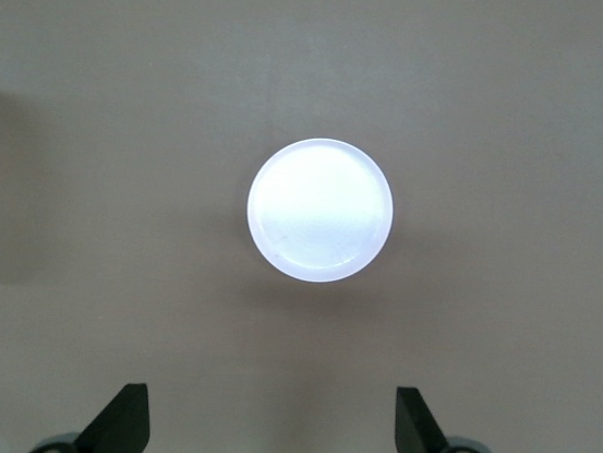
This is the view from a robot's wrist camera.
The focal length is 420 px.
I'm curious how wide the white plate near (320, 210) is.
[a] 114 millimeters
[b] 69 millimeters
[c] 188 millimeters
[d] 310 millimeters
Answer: c
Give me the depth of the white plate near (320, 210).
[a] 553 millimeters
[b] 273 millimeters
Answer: a
